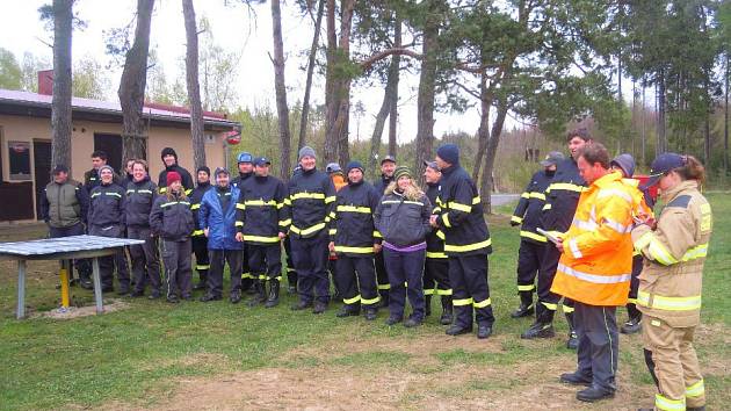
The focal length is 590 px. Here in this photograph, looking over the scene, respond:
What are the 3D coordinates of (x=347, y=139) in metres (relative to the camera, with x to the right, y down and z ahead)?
(-0.48, -1.75, 15.80)

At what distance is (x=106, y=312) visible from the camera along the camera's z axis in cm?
775

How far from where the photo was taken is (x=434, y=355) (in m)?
5.75

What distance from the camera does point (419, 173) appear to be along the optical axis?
17.7 m

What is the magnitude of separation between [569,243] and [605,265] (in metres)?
0.30

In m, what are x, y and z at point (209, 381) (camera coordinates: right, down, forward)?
(-1.35, 1.52, 5.12)

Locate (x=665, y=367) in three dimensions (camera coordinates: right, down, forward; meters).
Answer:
(2.04, 1.10, 4.02)

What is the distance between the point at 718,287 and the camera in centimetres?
891

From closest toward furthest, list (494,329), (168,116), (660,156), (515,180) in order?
(660,156), (494,329), (168,116), (515,180)

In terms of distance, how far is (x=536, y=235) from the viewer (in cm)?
641

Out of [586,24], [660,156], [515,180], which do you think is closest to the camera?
[660,156]

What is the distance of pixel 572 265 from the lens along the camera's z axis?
15.0 ft

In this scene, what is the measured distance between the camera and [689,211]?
3971 millimetres

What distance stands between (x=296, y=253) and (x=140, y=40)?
21.8 ft

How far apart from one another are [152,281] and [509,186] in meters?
36.1

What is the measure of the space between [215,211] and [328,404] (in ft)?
14.9

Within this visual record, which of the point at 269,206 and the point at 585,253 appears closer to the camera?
the point at 585,253

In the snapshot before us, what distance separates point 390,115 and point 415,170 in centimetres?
569

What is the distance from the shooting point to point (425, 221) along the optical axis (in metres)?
6.86

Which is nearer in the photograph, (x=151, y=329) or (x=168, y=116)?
(x=151, y=329)

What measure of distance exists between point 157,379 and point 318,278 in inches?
117

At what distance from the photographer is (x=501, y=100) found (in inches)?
544

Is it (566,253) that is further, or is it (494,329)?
(494,329)
